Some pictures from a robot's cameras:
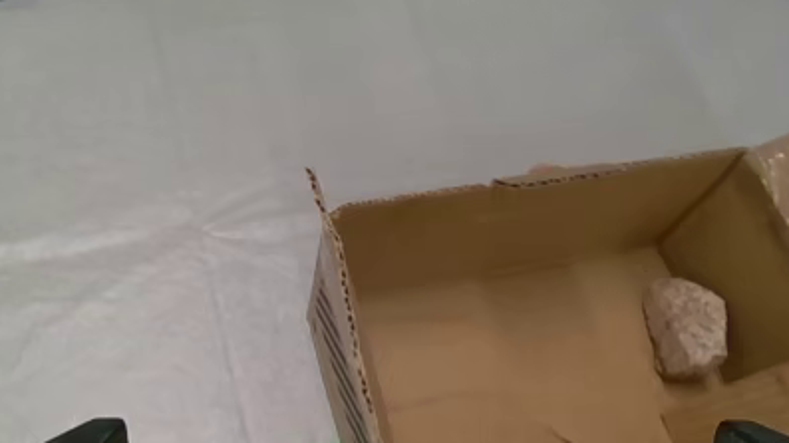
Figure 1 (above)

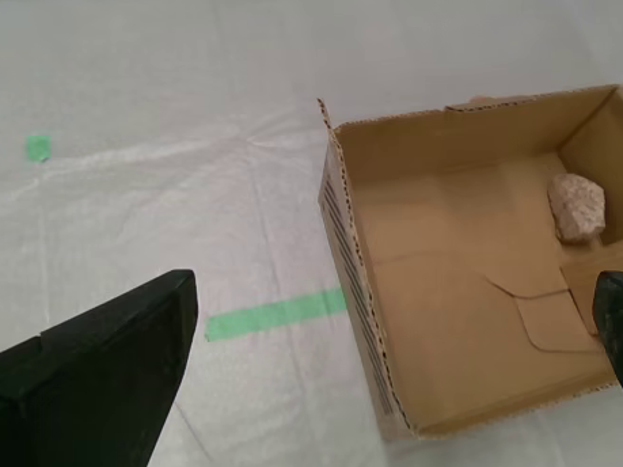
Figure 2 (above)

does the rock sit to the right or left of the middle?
Right.
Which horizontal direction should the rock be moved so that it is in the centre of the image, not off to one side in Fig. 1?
Left.
